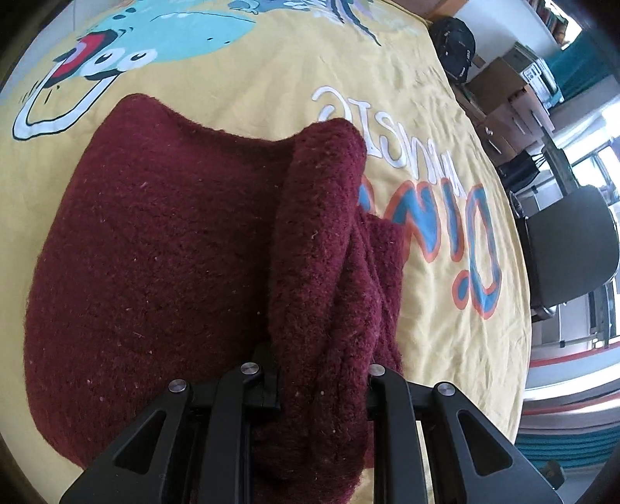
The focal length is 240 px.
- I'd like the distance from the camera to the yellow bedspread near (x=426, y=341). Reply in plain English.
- 208mm.
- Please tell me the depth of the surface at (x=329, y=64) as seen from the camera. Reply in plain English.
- Close to 299mm.
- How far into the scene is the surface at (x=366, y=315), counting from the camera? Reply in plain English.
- I'd say 87mm.
